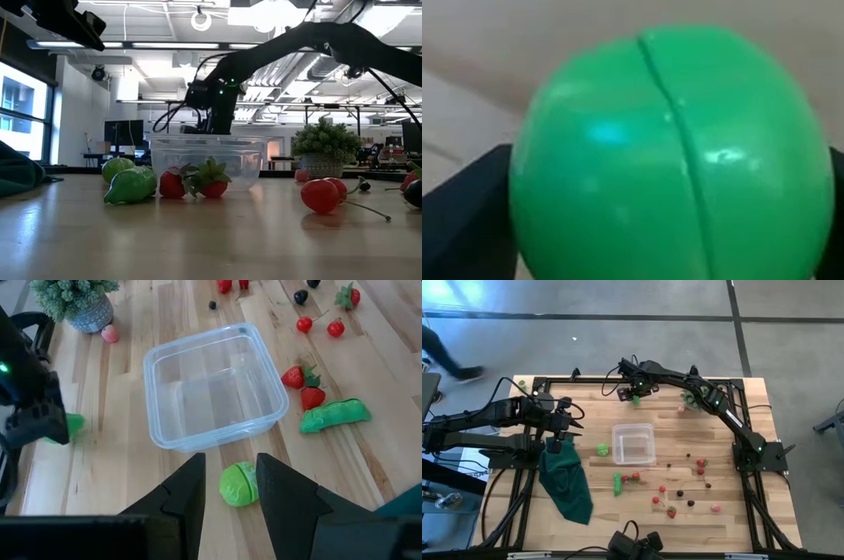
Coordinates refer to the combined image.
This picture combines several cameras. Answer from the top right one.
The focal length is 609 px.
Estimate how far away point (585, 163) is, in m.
0.08
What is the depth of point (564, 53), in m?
0.13
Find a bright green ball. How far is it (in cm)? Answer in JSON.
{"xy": [673, 187], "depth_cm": 7.6}
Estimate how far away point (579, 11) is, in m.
0.12
